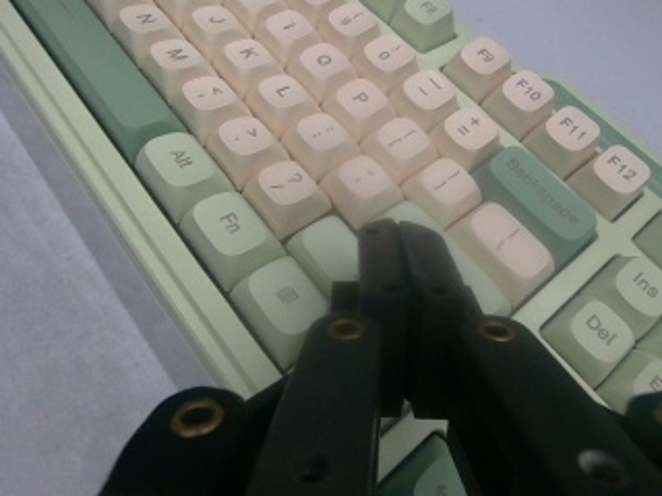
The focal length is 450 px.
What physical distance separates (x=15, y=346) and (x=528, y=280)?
131 millimetres

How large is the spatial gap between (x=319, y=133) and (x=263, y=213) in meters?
0.030

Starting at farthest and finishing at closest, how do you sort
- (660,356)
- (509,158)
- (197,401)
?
(509,158)
(660,356)
(197,401)

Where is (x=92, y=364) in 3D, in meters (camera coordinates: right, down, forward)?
(-0.060, 0.030, 0.117)

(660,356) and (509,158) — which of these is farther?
(509,158)

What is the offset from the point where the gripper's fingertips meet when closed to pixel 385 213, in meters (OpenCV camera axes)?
(-0.001, -0.016, 0.008)

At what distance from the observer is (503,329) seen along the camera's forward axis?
69mm

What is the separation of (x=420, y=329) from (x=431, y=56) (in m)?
0.117

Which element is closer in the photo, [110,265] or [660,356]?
[660,356]

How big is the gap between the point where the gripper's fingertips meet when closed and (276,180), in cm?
3.9

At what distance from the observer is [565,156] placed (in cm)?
13.2

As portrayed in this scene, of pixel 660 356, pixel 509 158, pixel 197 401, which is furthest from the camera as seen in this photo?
pixel 509 158

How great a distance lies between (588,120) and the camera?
134mm

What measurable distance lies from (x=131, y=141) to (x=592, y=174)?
13.1cm

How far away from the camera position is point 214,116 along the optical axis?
5.01 inches

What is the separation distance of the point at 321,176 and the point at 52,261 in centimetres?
7.8

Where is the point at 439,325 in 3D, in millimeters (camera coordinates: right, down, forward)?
(18, 13, 73)

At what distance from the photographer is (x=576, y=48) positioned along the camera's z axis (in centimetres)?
22.9

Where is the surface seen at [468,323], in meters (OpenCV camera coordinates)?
(0.022, 0.012, 0.071)

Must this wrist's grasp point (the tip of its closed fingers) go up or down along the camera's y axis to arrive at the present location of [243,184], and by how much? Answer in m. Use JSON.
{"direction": "up", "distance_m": 0.023}

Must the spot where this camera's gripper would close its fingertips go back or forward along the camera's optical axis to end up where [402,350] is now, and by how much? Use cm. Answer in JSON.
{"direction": "back", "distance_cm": 3.5}

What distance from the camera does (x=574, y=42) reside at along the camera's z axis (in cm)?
23.1

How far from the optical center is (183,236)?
0.116 metres

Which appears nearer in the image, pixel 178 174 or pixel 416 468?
pixel 416 468

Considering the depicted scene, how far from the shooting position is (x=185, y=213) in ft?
0.379

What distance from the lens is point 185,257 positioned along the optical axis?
11.2 centimetres

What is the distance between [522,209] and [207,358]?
0.091 m
